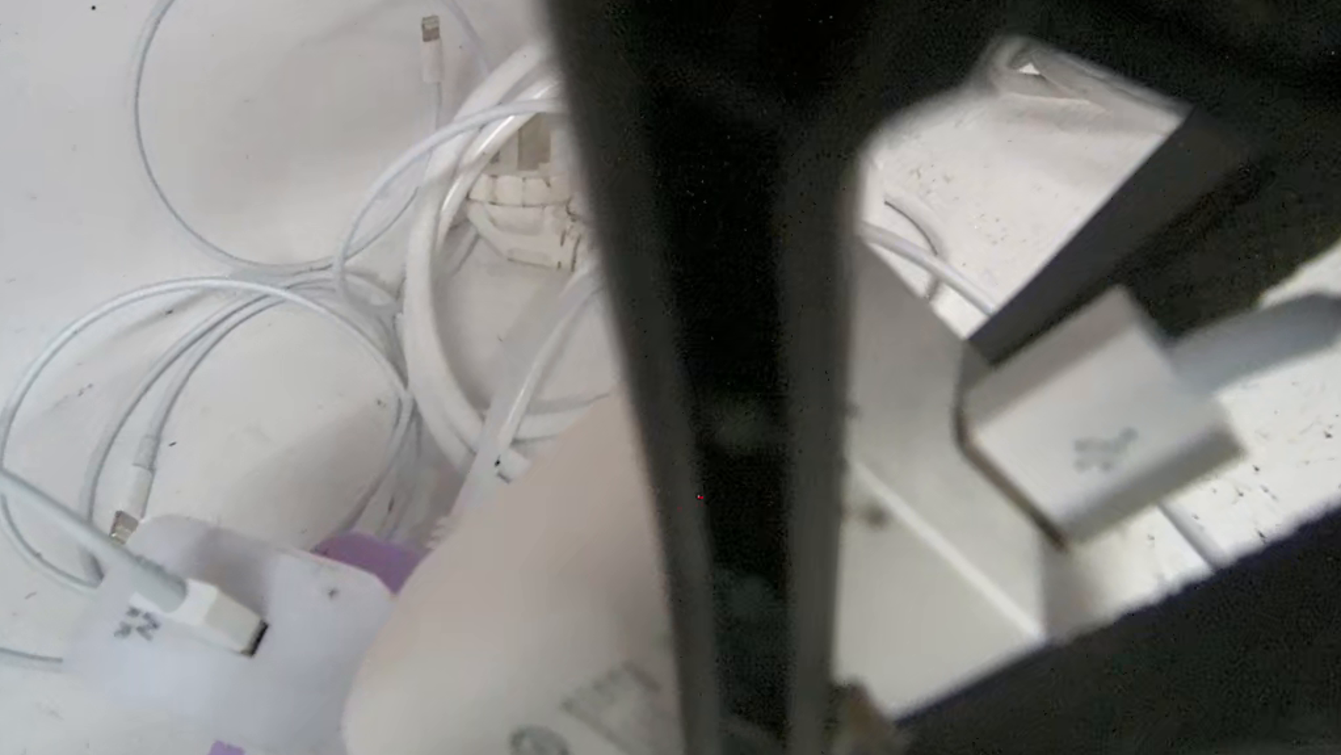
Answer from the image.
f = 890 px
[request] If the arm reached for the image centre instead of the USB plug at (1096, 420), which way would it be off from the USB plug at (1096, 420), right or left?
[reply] left
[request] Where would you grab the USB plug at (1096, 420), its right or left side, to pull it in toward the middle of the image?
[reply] left
